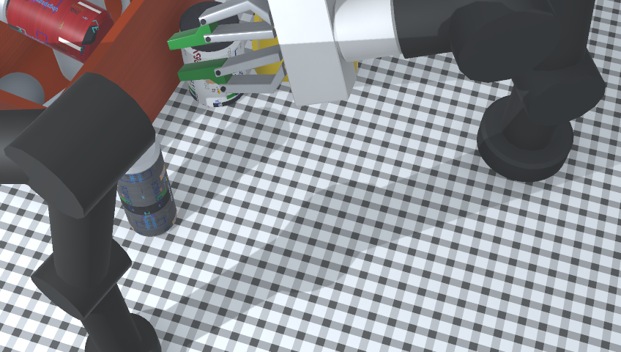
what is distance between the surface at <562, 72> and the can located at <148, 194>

42.1cm

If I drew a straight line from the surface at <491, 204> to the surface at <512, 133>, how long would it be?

8.3cm

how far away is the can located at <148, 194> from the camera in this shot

82.2cm

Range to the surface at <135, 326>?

76.6cm

